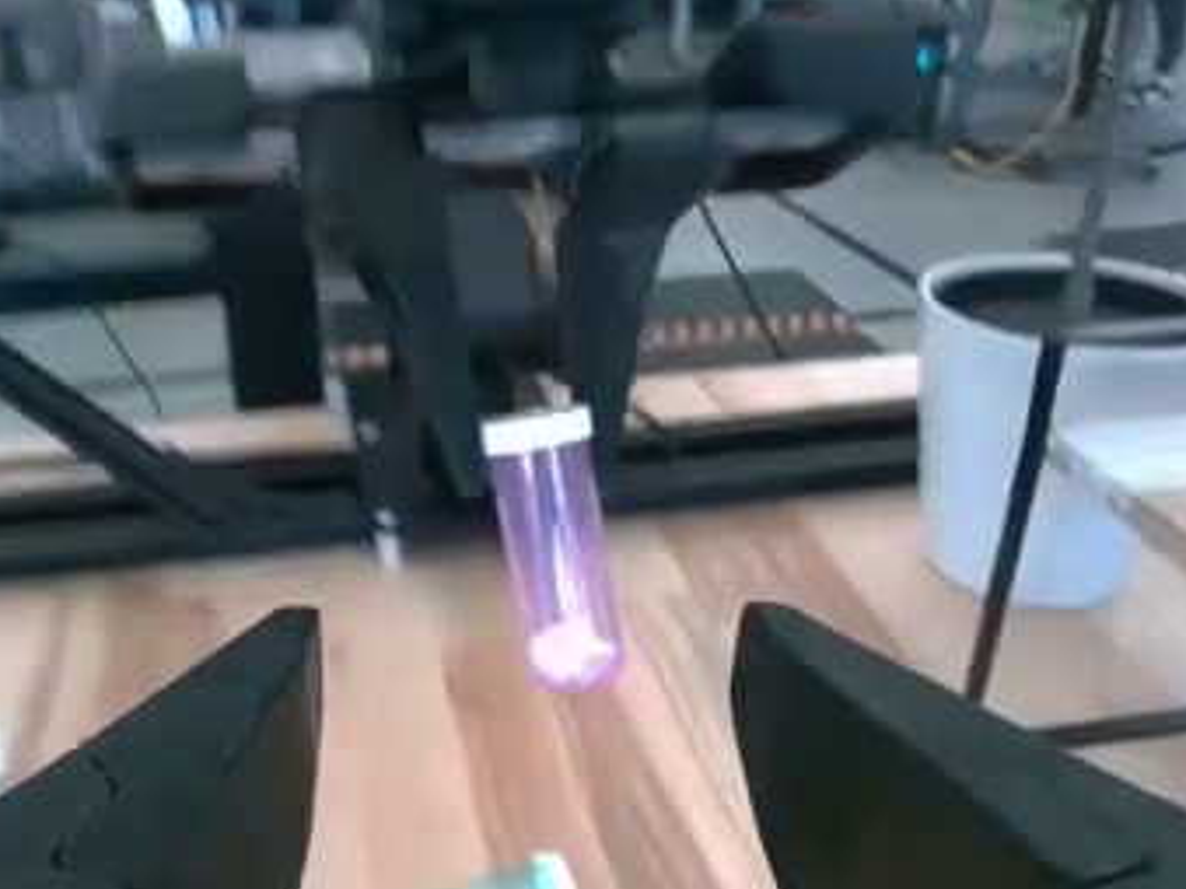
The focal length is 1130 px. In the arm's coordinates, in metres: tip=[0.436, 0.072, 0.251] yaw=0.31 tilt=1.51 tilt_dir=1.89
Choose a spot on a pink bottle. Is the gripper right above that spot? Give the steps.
Pink bottle: at (551, 540)
Where the gripper would land: below the image
Gap right in the image ≈ 0.012 m
Gap up in the image ≈ 0.136 m
Image right, in the arm's axes = (cos(yaw), sin(yaw)) = (cos(0.31), sin(0.31)) = (0.952, 0.305)
Image up, in the arm's axes = (-sin(yaw), cos(yaw)) = (-0.305, 0.952)
Move = gap right · image right + gap up · image up = 0.012 · (0.952, 0.305) + 0.136 · (-0.305, 0.952) = (-0.030, 0.133) m
New position = tip + move = (0.436, 0.072) + (-0.030, 0.133) = (0.406, 0.205) m
Length of the move = √((-0.030)² + 0.133²) = 0.136 m
Lined up (within 0.02 m)? 0.136 ≥ 0.02, so no
